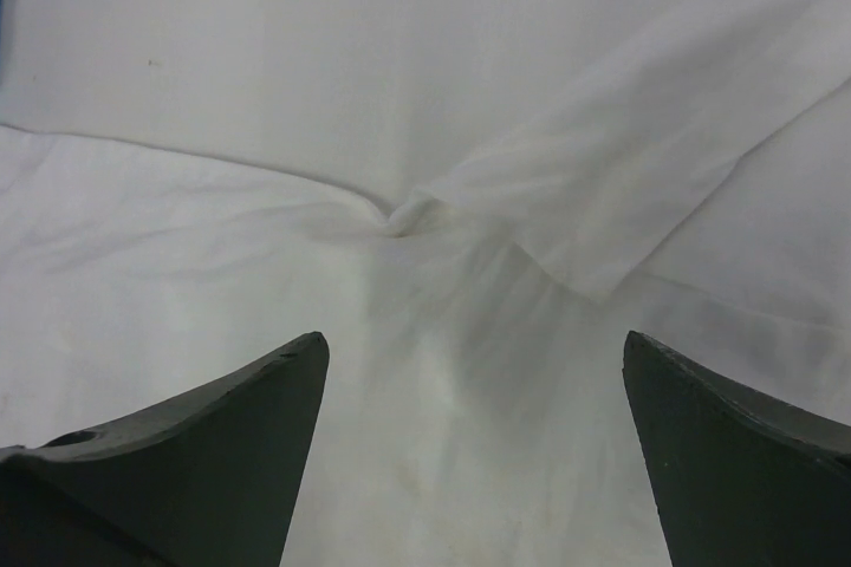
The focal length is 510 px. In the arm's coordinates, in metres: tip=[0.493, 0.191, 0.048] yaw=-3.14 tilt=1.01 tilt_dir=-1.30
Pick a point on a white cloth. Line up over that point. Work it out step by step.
White cloth: at (733, 189)
Where the gripper would land: (509, 340)
Gap right in the picture ≈ 0.072 m
Gap up in the picture ≈ 0.046 m
Picture right, in the arm's axes = (cos(yaw), sin(yaw)) = (cos(-3.14), sin(-3.14)) = (-1.000, -0.002)
Picture up, in the arm's axes = (-sin(yaw), cos(yaw)) = (0.002, -1.000)
Move = gap right × picture right + gap up × picture up = 0.072 × (-1.000, -0.002) + 0.046 × (0.002, -1.000) = (-0.072, -0.046) m
Target = tip + move = (0.493, 0.191) + (-0.072, -0.046) = (0.421, 0.145) m
Distance to move = √((-0.072)² + (-0.046)²) = 0.085 m
Lined up before moving (within 0.02 m)? 0.085 ≥ 0.02, so no
